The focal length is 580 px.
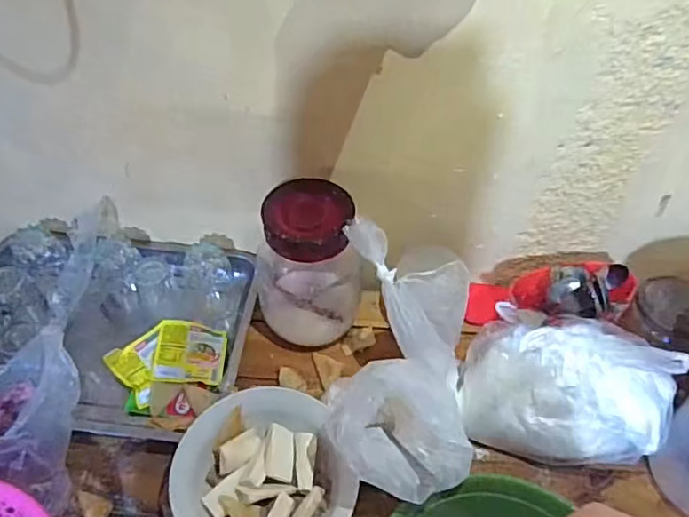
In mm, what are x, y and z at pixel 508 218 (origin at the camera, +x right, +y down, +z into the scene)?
(202, -49, 731)

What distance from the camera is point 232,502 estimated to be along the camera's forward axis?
0.59 m

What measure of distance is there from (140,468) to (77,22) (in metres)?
0.49

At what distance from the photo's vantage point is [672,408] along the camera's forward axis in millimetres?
625

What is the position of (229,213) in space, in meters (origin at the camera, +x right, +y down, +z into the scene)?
(-0.160, -0.062, 0.799)

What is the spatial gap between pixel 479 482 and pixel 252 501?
0.738 ft

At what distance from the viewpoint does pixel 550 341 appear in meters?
0.62

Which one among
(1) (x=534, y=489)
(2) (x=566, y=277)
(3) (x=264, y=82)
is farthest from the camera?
(2) (x=566, y=277)

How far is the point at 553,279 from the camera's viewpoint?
70.6 centimetres

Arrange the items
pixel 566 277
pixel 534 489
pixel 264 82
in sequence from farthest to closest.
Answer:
pixel 566 277
pixel 264 82
pixel 534 489

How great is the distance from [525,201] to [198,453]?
1.553ft

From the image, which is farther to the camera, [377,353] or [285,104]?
[377,353]

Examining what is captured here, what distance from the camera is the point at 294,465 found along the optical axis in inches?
24.43

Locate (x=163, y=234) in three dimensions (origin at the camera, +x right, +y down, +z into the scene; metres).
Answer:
(-0.264, -0.034, 0.833)

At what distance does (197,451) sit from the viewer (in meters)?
0.61

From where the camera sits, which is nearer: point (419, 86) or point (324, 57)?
point (324, 57)

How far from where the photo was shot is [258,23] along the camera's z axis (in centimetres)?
57.7

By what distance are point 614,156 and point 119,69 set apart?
1.820 feet

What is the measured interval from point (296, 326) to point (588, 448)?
1.185 feet

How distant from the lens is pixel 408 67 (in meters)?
0.72

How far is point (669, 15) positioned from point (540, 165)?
190 mm

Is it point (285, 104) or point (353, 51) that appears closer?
point (353, 51)

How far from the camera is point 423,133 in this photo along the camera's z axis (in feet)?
2.48
